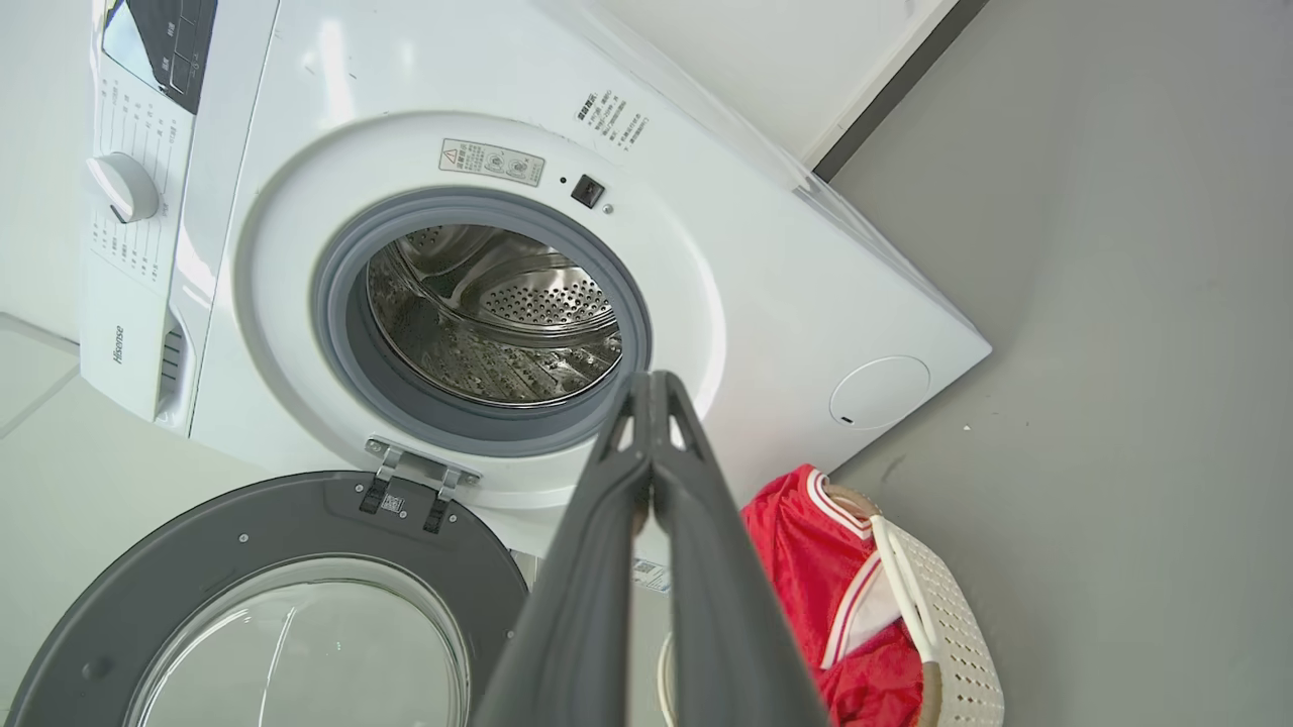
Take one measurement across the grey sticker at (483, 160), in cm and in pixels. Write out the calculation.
Actual size ≈ 8.1 cm
Opposite edges: (442, 153), (542, 171)
Apparent size = √((542 − 442)² + (171 − 153)²) = 102 px
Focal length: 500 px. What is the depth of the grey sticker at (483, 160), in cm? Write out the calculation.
Depth = focal length × actual size / apparent size = 500 × 8.1 / 102 = 39.7 cm
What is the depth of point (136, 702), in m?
0.41
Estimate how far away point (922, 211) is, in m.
0.76
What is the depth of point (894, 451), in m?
0.63
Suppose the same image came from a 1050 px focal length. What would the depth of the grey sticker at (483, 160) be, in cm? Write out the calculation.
Depth = focal length × actual size / apparent size = 1050 × 8.1 / 102 = 83.4 cm
